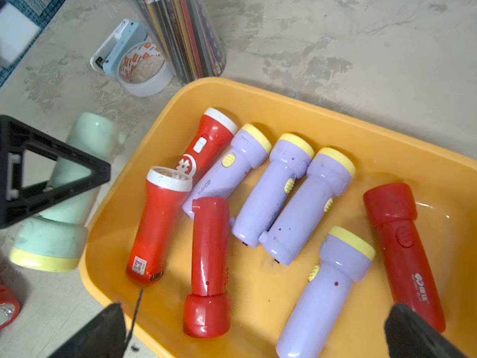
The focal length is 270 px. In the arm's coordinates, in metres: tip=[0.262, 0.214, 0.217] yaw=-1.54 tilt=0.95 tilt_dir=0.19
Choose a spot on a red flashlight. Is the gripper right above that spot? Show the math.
Red flashlight: at (391, 206)
Where the gripper would land: (297, 320)
Offset right in the image: about 0.097 m
Offset up in the image: about 0.094 m
Image right, in the arm's axes = (cos(yaw), sin(yaw)) = (cos(-1.54), sin(-1.54)) = (0.031, -1.000)
Image up, in the arm's axes = (-sin(yaw), cos(yaw)) = (1.000, 0.031)
Move = offset right * image right + offset up * image up = 0.097 * (0.031, -1.000) + 0.094 * (1.000, 0.031) = (0.097, -0.094) m
Target = tip + move = (0.262, 0.214) + (0.097, -0.094) = (0.359, 0.120) m
Distance to move = sqrt(0.097^2 + (-0.094)^2) = 0.135 m
Lined up (within 0.02 m)? 0.135 >= 0.02, so no
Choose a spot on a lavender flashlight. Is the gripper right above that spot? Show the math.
Lavender flashlight: at (348, 253)
Where the gripper would land: (297, 320)
Offset right in the image: about 0.051 m
Offset up in the image: about 0.051 m
Image right, in the arm's axes = (cos(yaw), sin(yaw)) = (cos(-1.54), sin(-1.54)) = (0.031, -1.000)
Image up, in the arm's axes = (-sin(yaw), cos(yaw)) = (1.000, 0.031)
Move = offset right * image right + offset up * image up = 0.051 * (0.031, -1.000) + 0.051 * (1.000, 0.031) = (0.053, -0.049) m
Target = tip + move = (0.262, 0.214) + (0.053, -0.049) = (0.315, 0.165) m
Distance to move = sqrt(0.053^2 + (-0.049)^2) = 0.072 m
Lined up (within 0.02 m)? 0.072 >= 0.02, so no
